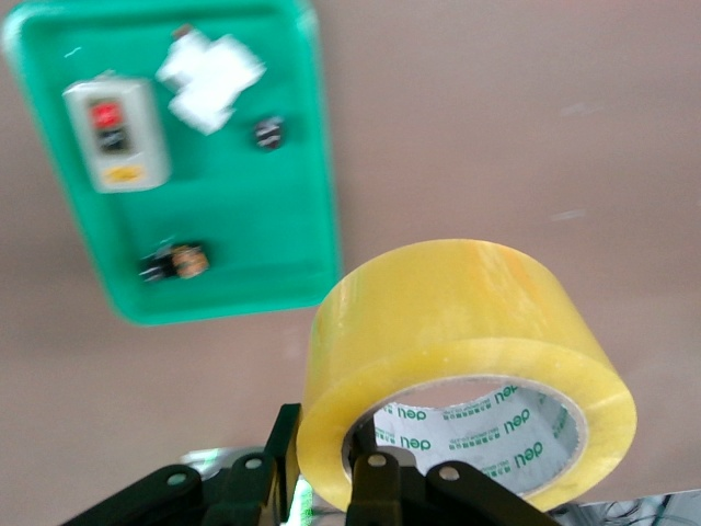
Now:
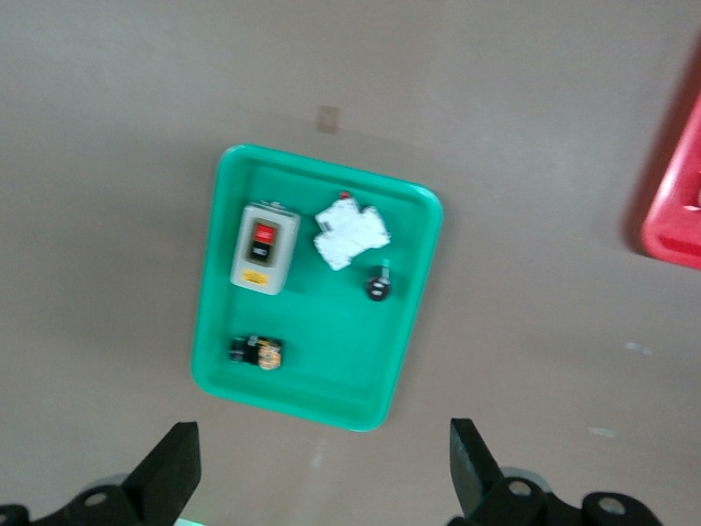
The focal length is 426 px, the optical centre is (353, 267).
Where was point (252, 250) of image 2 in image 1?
[102, 141]
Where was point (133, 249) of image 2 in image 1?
out of view
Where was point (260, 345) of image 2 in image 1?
[173, 254]
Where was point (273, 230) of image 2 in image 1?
[115, 106]
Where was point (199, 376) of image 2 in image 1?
[126, 309]
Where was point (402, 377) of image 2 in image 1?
[343, 232]
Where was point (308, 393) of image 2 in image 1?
[252, 286]
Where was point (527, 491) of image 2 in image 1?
on the gripper
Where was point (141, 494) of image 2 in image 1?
on the gripper
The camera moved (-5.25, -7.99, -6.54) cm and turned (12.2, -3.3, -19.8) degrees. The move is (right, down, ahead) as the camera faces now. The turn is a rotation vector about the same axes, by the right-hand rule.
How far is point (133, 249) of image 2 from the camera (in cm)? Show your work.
In image 1: out of view, so can't triangulate
Depth by eye ≈ 55.5 cm
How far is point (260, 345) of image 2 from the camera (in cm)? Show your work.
In image 1: (173, 254)
Lens distortion: small
Without the rotation = (173, 254) rotated by (-12.2, 3.3, 19.8) degrees = (200, 288)
Parallax in x = 200 - 260 = -60 px
Pixels from centre = 200 - 353 = -153 px
Depth = (focal length * move right - pixels from centre * move ahead) / parallax = (426 * (-5.25) - (-153) * (-6.54)) / (-60) = (-2236.5 - 1000.62) / (-60) = -3237.12 / (-60) = 54.0 cm
